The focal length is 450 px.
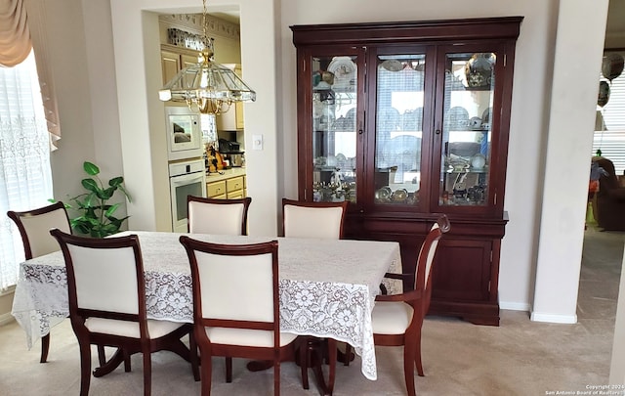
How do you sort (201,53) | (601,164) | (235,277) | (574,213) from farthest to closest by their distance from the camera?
(601,164) > (574,213) > (201,53) > (235,277)

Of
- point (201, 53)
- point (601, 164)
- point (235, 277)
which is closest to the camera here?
point (235, 277)

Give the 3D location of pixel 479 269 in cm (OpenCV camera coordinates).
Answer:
(125, 53, 333)

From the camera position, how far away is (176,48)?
4707 mm

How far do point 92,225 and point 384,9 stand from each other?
9.69ft

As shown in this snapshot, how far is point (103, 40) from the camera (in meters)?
3.96

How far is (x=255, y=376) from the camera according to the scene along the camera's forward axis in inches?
105

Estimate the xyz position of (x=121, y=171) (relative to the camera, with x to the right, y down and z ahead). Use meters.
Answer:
(-1.78, -0.25, 4.17)

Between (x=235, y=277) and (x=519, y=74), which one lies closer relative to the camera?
(x=235, y=277)

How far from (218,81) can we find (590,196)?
20.7ft

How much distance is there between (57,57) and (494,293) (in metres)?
3.98

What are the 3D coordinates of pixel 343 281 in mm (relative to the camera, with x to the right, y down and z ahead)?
(144, 389, 2100)

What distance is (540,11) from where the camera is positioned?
3273 millimetres

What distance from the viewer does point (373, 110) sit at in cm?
340

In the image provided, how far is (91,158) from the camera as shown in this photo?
13.5ft

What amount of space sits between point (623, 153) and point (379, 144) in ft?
18.2

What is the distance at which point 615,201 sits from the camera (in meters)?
6.21

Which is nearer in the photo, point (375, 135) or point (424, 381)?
point (424, 381)

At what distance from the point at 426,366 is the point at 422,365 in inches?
0.9

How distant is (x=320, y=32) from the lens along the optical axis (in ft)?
10.9

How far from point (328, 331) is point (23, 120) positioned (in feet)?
9.51

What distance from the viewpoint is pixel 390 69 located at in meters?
3.38

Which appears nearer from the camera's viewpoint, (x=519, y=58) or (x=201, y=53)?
(x=201, y=53)
